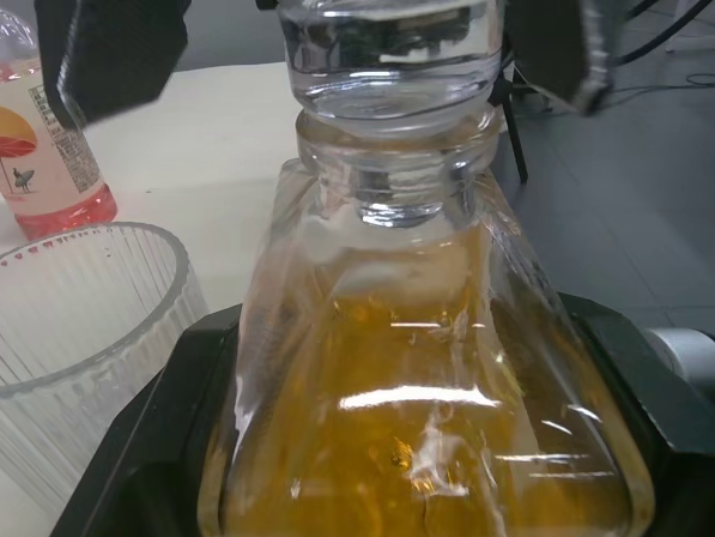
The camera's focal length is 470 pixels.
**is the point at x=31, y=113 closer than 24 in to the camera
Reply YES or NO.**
YES

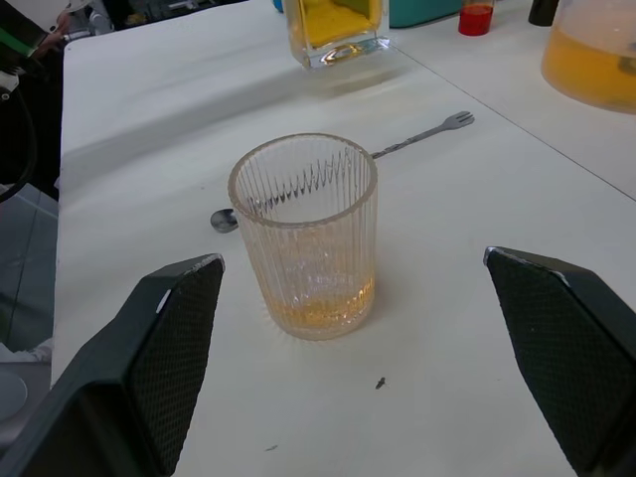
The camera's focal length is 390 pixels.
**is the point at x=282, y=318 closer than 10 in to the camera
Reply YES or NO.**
YES

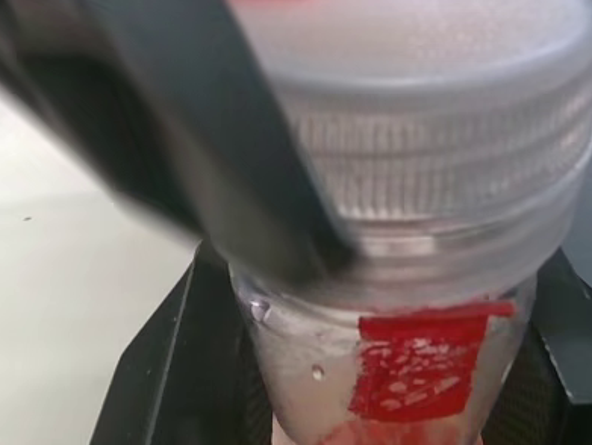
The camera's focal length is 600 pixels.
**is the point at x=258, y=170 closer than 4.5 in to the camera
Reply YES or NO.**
YES

